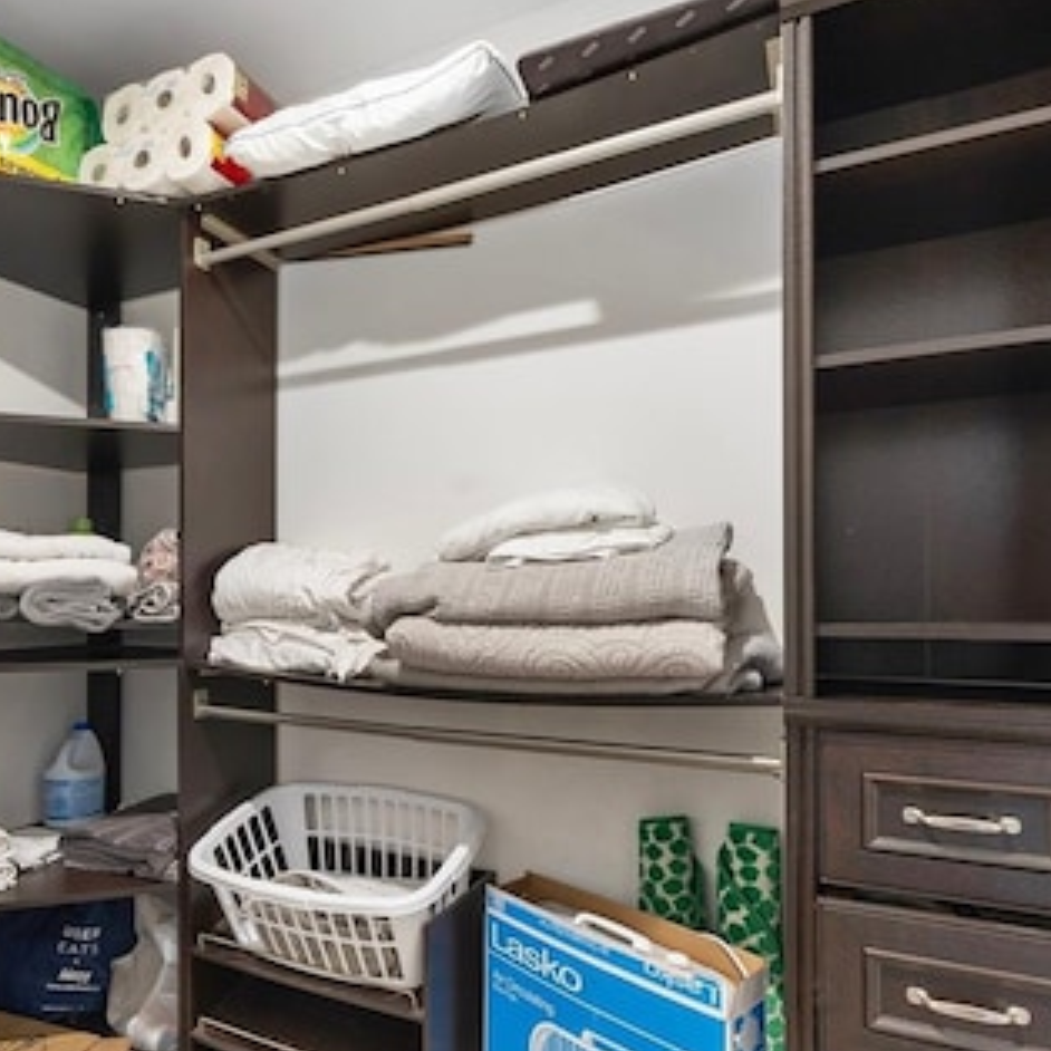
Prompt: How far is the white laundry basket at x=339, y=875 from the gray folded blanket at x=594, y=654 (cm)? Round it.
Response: About 87 cm

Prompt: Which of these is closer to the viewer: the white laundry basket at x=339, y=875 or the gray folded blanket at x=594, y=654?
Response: The gray folded blanket

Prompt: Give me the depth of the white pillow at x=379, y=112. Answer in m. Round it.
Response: About 1.71 m

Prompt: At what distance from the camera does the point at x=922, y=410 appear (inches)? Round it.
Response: About 62 in

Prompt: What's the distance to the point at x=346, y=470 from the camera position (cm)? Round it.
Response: About 220 cm

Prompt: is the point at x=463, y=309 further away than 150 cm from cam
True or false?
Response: True

